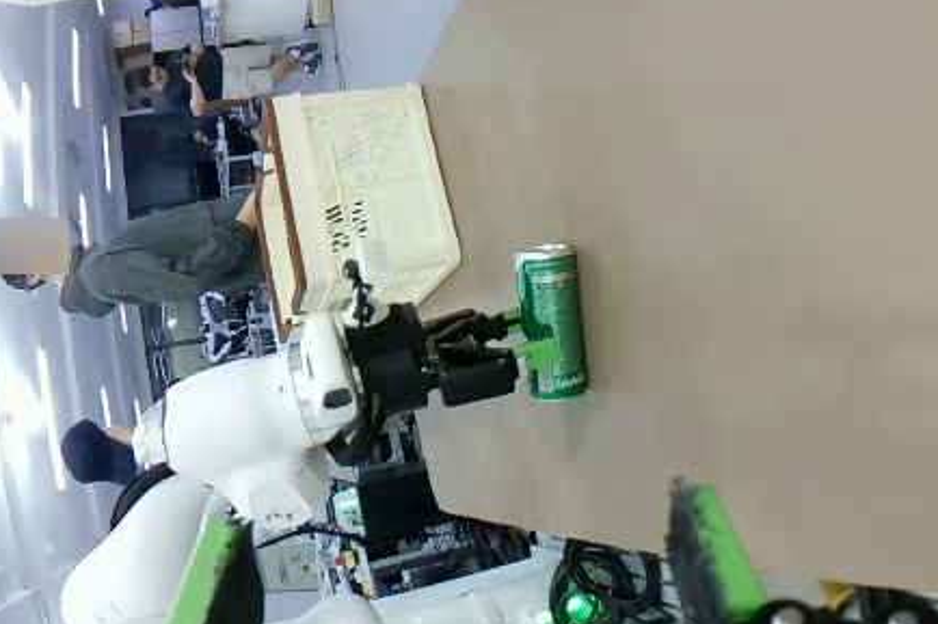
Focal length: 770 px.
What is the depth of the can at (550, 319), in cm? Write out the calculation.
Real size: about 13.8 cm
Opposite edges: (545, 245), (557, 397)
Apparent size = sqrt((557 - 545)^2 + (397 - 245)^2) = 152 px
Depth = focal length * real size / apparent size = 770 * 13.8 / 152 = 69.9 cm
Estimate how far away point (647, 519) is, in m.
0.624
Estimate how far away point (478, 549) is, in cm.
370.1
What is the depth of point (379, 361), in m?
0.627
